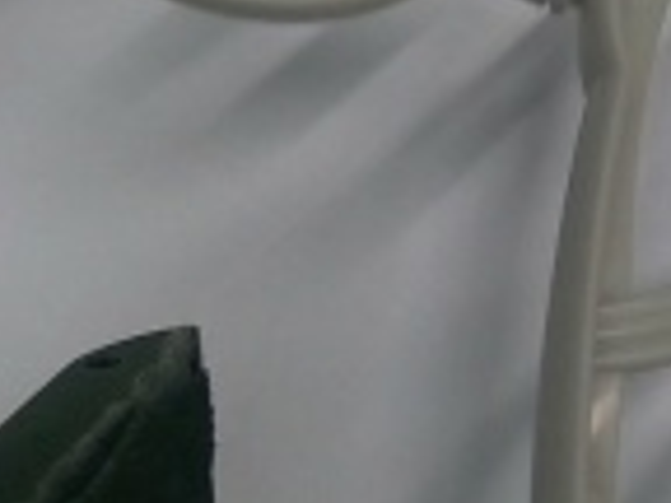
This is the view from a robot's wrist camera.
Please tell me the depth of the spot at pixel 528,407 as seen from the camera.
about 14.9 centimeters

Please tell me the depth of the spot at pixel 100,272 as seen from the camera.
about 16.8 centimeters

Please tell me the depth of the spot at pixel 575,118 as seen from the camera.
about 17.9 centimeters

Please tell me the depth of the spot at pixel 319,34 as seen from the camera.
about 19.3 centimeters

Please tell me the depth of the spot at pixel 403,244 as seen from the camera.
about 16.7 centimeters

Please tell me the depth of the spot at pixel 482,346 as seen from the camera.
about 15.5 centimeters

